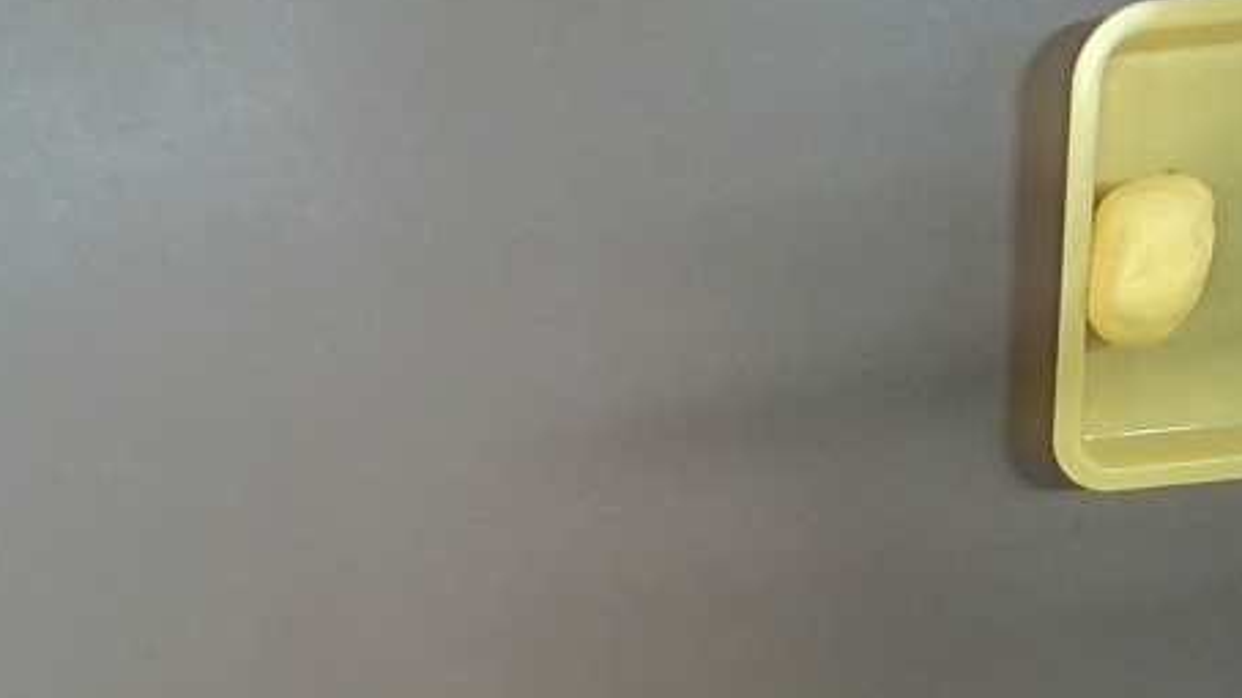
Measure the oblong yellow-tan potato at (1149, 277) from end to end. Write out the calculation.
True span ~ 9.0 cm
Endpoints: (1145, 345), (1156, 175)
Span in the image = sqrt((1156 - 1145)**2 + (345 - 175)**2) = 170 px
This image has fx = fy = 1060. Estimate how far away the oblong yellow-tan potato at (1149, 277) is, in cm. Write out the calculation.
Depth = focal length * true span / span in the image = 1060 * 9.0 / 170 = 56.1 cm
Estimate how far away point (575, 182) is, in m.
0.585
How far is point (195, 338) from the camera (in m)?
0.612
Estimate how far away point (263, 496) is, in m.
0.638
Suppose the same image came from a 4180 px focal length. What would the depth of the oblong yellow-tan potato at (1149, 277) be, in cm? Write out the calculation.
Depth = focal length * true span / span in the image = 4180 * 9.0 / 170 = 221.3 cm
